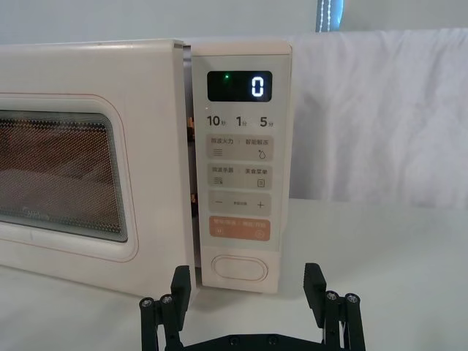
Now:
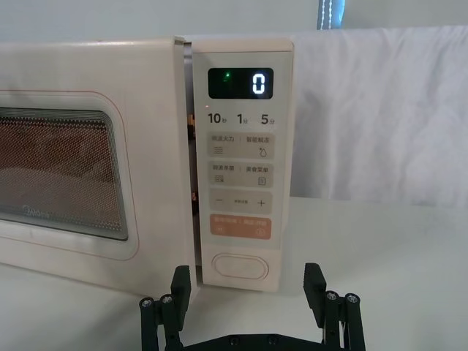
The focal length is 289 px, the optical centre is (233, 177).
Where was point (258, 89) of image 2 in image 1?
[257, 92]
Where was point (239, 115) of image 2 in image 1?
[238, 118]
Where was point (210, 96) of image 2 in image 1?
[210, 99]
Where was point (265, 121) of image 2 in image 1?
[264, 123]
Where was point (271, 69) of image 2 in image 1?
[270, 72]
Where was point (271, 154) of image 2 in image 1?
[270, 156]
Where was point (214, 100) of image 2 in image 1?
[213, 103]
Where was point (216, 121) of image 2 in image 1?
[215, 123]
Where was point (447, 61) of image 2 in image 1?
[445, 63]
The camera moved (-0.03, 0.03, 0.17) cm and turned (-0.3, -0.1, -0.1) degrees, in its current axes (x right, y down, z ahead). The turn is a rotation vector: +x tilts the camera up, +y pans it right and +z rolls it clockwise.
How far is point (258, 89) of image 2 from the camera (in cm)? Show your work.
Match in image 1: (257, 92)
Lens distortion: small
Corrected for the turn = (257, 92) rotated by (0.3, 0.1, 0.1) degrees = (258, 90)
Disparity in y = 90 - 89 = 1 px, too small to triangulate
Depth by eye ≈ 23.0 cm
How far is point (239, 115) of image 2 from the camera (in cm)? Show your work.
Match in image 1: (238, 118)
Lens distortion: small
Corrected for the turn = (238, 118) rotated by (0.3, 0.1, 0.1) degrees = (239, 116)
Disparity in y = 116 - 115 = 1 px, too small to triangulate
Depth by eye ≈ 23.9 cm
